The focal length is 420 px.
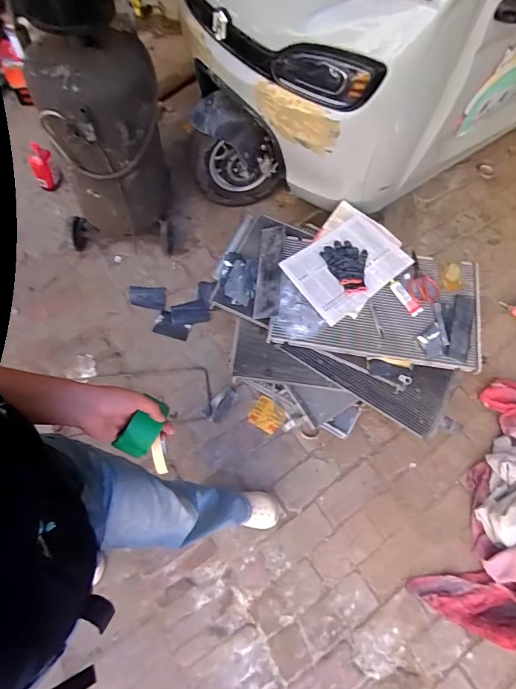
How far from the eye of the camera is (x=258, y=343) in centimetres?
143.9

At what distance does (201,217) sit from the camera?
1.956 m

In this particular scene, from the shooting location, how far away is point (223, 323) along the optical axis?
171.3 cm

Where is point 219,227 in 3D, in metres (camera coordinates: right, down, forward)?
(-0.173, -0.528, 1.909)

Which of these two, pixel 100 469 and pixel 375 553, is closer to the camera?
pixel 100 469

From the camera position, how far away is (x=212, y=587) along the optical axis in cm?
131.6

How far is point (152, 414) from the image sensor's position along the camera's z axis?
0.613 metres

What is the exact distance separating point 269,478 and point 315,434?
0.228 m

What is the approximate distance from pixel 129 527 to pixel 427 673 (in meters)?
1.084

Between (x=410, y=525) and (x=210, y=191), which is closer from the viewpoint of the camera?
(x=410, y=525)

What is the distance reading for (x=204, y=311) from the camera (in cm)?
173.0

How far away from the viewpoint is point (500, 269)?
2.027 meters

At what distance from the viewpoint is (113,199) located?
1551mm

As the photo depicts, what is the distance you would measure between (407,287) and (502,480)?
2.394 ft

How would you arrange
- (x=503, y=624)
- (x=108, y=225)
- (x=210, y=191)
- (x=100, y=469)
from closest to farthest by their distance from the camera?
(x=100, y=469) → (x=503, y=624) → (x=108, y=225) → (x=210, y=191)

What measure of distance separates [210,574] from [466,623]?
31.88 inches

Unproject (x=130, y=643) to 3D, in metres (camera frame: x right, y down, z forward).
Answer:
(-0.378, 0.884, 1.254)

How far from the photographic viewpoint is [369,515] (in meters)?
1.423

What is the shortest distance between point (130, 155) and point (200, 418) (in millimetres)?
922

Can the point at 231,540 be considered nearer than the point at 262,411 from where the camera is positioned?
Yes

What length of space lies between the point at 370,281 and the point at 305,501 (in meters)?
0.780

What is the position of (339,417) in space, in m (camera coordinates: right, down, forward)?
(0.274, 0.246, 1.423)

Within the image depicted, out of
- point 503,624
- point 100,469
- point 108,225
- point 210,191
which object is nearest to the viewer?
point 100,469
